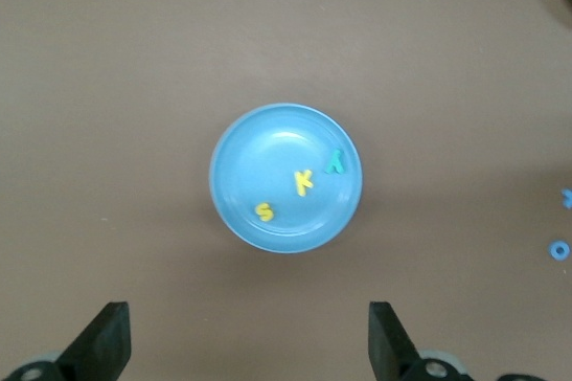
With the gripper opened to 0.08 m, will the blue plate at 286,165 fit between the fingers?
No

What's the camera's distance to the blue plate at 286,165? Give it in metres. A rough figure will do.
0.55

